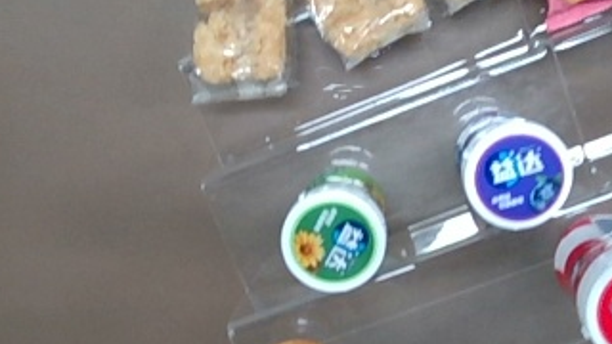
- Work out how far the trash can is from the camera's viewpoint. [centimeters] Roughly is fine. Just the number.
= can't see any trash can
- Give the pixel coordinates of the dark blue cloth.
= not visible
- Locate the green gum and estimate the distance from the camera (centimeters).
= 333,234, 38 centimeters
